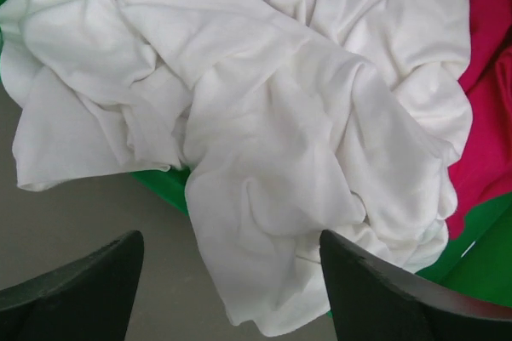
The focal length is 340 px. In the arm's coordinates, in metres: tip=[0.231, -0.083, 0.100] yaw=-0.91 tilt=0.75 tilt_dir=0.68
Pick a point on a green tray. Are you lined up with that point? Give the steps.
Green tray: at (158, 184)
Where the gripper would land if lowered straight down: (231, 236)
Offset right in the picture ≈ -0.037 m
Offset up in the picture ≈ 0.020 m
Picture right, in the arm's axes = (cos(yaw), sin(yaw)) = (cos(-0.91), sin(-0.91)) = (0.614, -0.790)
Picture up, in the arm's axes = (-sin(yaw), cos(yaw)) = (0.790, 0.614)
Move = offset right × picture right + offset up × picture up = -0.037 × (0.614, -0.790) + 0.020 × (0.790, 0.614) = (-0.007, 0.042) m
New position = tip + move = (0.231, -0.083) + (-0.007, 0.042) = (0.224, -0.041) m
Length of the move = √((-0.007)² + 0.042²) = 0.043 m
Lined up (within 0.02 m)? 0.043 ≥ 0.02, so no
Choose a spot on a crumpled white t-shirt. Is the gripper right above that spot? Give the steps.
Crumpled white t-shirt: at (290, 138)
Where the gripper would land if lowered straight down: (231, 236)
Offset right in the picture ≈ 0.027 m
Offset up in the picture ≈ 0.044 m
Picture right, in the arm's axes = (cos(yaw), sin(yaw)) = (cos(-0.91), sin(-0.91)) = (0.614, -0.790)
Picture up, in the arm's axes = (-sin(yaw), cos(yaw)) = (0.790, 0.614)
Move = offset right × picture right + offset up × picture up = 0.027 × (0.614, -0.790) + 0.044 × (0.790, 0.614) = (0.051, 0.006) m
New position = tip + move = (0.231, -0.083) + (0.051, 0.006) = (0.282, -0.077) m
Length of the move = √(0.051² + 0.006²) = 0.051 m
Lined up (within 0.02 m)? 0.051 ≥ 0.02, so no
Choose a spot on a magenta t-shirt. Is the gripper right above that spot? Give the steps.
Magenta t-shirt: at (486, 112)
Where the gripper would land if lowered straight down: (231, 236)
Offset right in the picture ≈ 0.152 m
Offset up in the picture ≈ 0.063 m
Picture right, in the arm's axes = (cos(yaw), sin(yaw)) = (cos(-0.91), sin(-0.91)) = (0.614, -0.790)
Picture up, in the arm's axes = (-sin(yaw), cos(yaw)) = (0.790, 0.614)
Move = offset right × picture right + offset up × picture up = 0.152 × (0.614, -0.790) + 0.063 × (0.790, 0.614) = (0.143, -0.081) m
New position = tip + move = (0.231, -0.083) + (0.143, -0.081) = (0.374, -0.164) m
Length of the move = √(0.143² + (-0.081)²) = 0.164 m
Lined up (within 0.02 m)? 0.164 ≥ 0.02, so no
